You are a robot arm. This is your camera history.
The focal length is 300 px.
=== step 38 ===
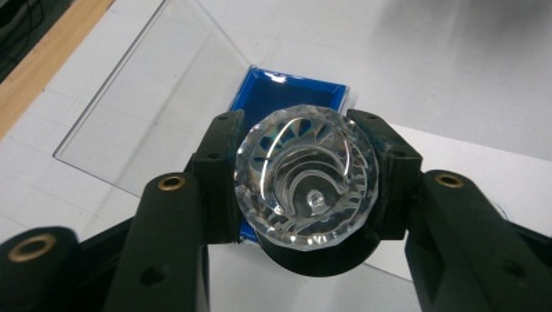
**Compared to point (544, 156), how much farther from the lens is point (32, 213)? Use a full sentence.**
Point (32, 213) is more remote from the camera than point (544, 156) by 2.3 in.

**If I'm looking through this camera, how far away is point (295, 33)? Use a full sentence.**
By my estimate, point (295, 33) is 11.2 in from the camera.

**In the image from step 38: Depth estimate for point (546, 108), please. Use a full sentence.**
Seen from the camera, point (546, 108) lies at a depth of 8.3 in.

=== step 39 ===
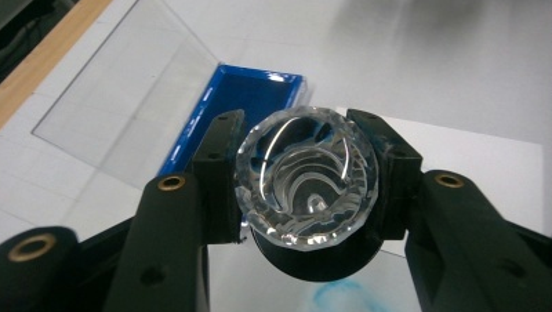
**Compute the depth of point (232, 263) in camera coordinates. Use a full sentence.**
Seen from the camera, point (232, 263) lies at a depth of 8.3 in.

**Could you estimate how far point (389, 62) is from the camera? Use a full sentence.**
The distance from the camera to point (389, 62) comes out to 10.5 in.

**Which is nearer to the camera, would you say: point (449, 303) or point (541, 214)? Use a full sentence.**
Of point (541, 214) and point (449, 303), the one nearer the lens is point (449, 303).

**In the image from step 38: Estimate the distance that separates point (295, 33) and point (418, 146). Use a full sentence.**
In the real scene, point (295, 33) and point (418, 146) are separated by 6.1 in, point to point.

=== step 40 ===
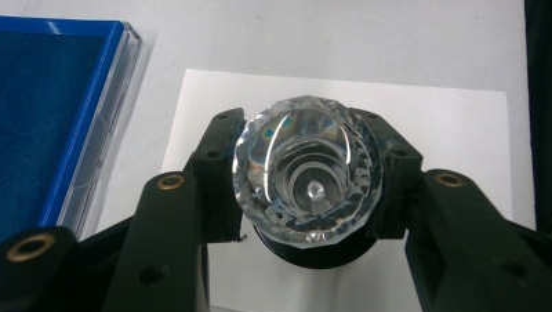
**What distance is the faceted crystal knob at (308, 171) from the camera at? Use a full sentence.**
From the viewpoint of this photo, the faceted crystal knob at (308, 171) is 3.4 in away.

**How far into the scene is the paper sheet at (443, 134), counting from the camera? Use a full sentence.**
In camera coordinates, the paper sheet at (443, 134) has a depth of 4.9 in.

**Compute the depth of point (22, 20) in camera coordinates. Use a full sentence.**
Measured from the camera, point (22, 20) is 6.3 in away.

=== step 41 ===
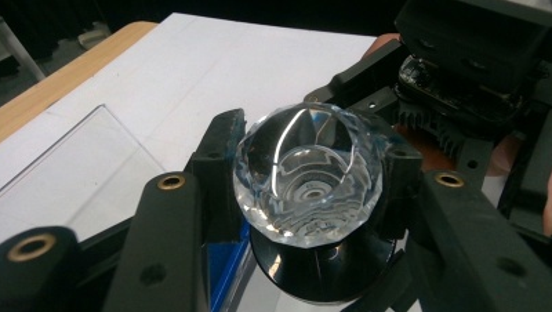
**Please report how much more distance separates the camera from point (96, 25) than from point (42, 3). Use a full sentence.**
The difference in camera distance, point (96, 25) minus point (42, 3), is 13.8 in.

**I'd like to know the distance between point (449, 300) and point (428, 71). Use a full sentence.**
The segment joining point (449, 300) and point (428, 71) has a length of 3.9 in.

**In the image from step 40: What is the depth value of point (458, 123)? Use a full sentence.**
Relative to the camera, point (458, 123) sits at a depth of 5.0 in.

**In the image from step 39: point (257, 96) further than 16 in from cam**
no

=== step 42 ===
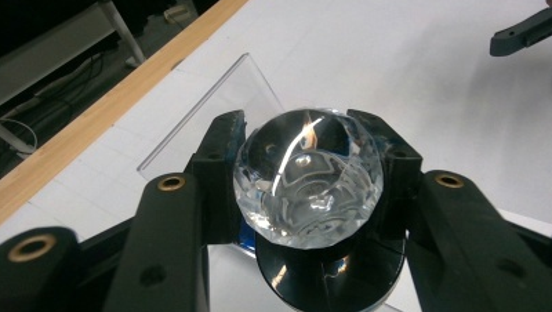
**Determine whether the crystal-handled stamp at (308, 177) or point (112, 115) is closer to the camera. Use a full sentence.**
Of the crystal-handled stamp at (308, 177) and point (112, 115), nearest the camera position is the crystal-handled stamp at (308, 177).

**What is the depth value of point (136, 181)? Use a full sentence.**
From the viewpoint of this photo, point (136, 181) is 12.4 in away.

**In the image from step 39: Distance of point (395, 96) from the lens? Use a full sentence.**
Seen from the camera, point (395, 96) lies at a depth of 9.8 in.

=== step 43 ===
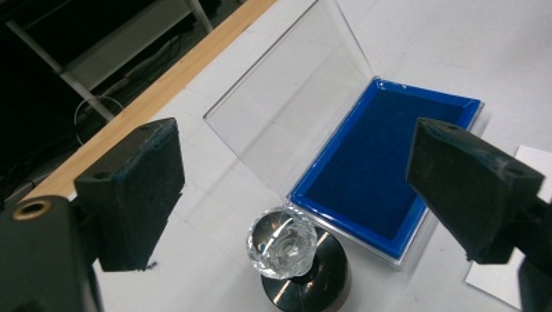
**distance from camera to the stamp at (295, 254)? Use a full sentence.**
From where the picture was taken, the stamp at (295, 254) is about 5.5 in away.

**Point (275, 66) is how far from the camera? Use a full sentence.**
Along the camera's viewing axis, point (275, 66) is 8.1 in out.

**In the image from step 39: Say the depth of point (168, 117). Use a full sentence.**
Point (168, 117) is at a depth of 11.3 in.

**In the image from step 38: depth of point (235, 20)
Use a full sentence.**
Along the camera's viewing axis, point (235, 20) is 12.2 in out.

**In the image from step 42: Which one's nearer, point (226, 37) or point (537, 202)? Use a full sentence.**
In the depth comparison of point (226, 37) and point (537, 202), the closer one is point (537, 202).

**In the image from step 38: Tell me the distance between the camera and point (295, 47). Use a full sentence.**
The z-distance from the camera to point (295, 47) is 11.0 in.

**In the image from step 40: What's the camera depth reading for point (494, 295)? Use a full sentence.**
The range from the camera to point (494, 295) is 1.9 in.

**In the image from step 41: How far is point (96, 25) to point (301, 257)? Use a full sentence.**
Point (301, 257) lies at a distance from point (96, 25) of about 97.2 in.

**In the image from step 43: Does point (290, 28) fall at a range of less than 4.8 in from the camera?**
no

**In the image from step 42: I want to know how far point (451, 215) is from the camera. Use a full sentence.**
From where the picture was taken, point (451, 215) is about 2.5 in away.

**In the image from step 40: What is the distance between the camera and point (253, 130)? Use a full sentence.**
The depth of point (253, 130) is 3.5 in.

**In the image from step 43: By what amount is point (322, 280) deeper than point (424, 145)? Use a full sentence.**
From the viewpoint, point (322, 280) is farther than point (424, 145) by approximately 2.9 in.

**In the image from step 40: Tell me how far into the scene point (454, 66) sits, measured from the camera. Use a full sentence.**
From the lens, point (454, 66) is about 5.2 in away.

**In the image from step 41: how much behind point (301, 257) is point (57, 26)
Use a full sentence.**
Seen from the camera, point (57, 26) lies further off than point (301, 257) by about 67.5 in.

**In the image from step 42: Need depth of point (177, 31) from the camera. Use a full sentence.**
By my estimate, point (177, 31) is 76.9 in from the camera.

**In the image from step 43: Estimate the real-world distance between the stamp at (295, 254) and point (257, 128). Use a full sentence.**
Taking depth into account, the stamp at (295, 254) and point (257, 128) are 3.8 in apart.

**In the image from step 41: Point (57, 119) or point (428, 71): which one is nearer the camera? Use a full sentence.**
For point (57, 119) versus point (428, 71), closer to the camera is point (428, 71).

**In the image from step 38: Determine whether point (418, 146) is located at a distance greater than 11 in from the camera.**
no

